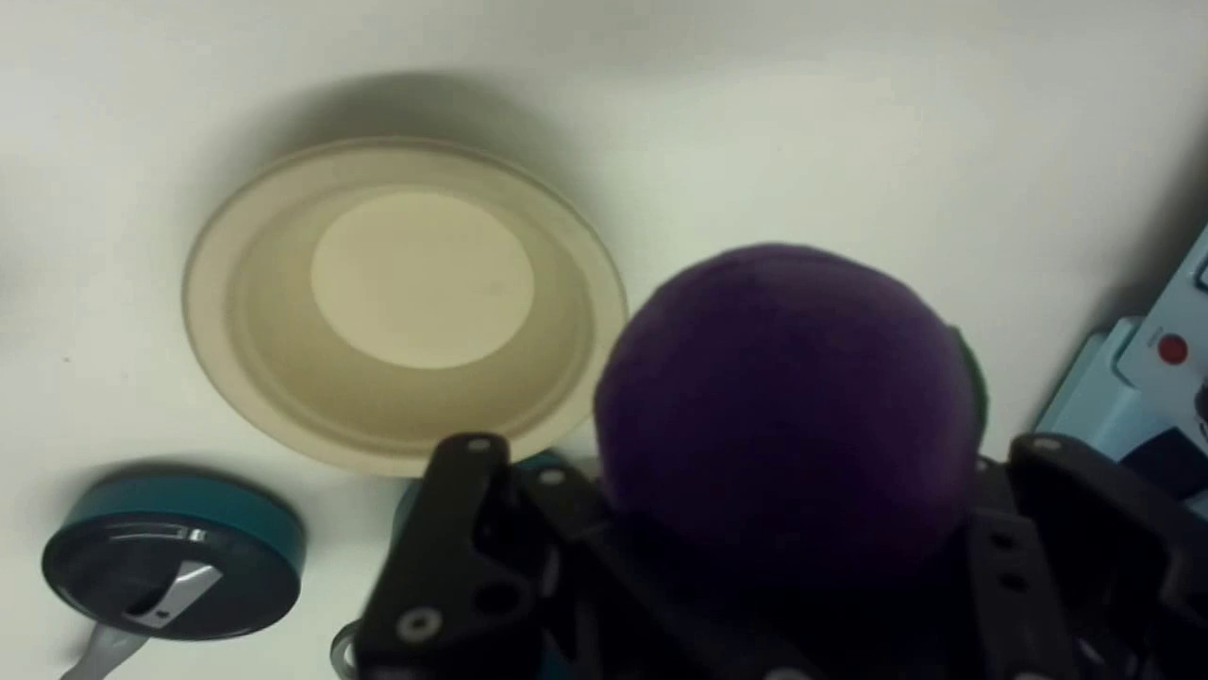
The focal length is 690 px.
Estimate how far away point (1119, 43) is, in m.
0.258
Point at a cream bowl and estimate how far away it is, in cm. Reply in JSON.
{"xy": [416, 293], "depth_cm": 29.0}
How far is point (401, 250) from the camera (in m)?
0.276
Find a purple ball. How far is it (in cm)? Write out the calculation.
Location: (788, 378)
Edge pixels: (623, 333), (964, 496)
Apparent size = sqrt((964 - 623)^2 + (496 - 333)^2) = 378 px
Real size ≈ 5.5 cm
Distance = focal length * real size / apparent size = 690 * 5.5 / 378 = 10.0 cm
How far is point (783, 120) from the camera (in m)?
0.261
